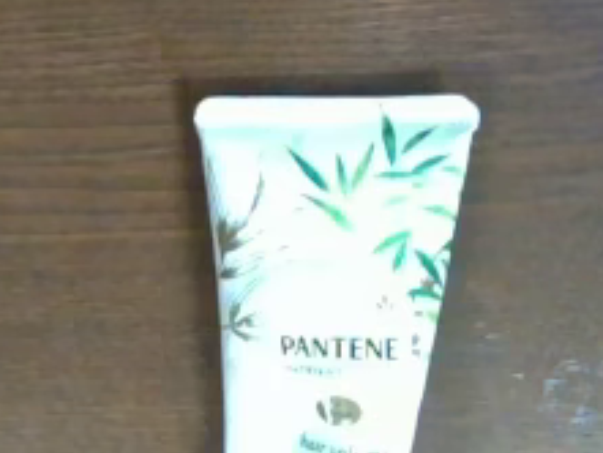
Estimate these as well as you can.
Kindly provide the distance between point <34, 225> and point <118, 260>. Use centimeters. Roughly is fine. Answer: 3cm.
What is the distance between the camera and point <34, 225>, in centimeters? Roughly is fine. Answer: 26cm.
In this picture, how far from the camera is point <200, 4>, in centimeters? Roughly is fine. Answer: 26cm.
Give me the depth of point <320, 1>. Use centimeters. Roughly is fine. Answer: 26cm.
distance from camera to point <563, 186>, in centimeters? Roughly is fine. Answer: 27cm.
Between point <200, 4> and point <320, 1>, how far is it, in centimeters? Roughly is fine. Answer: 3cm.
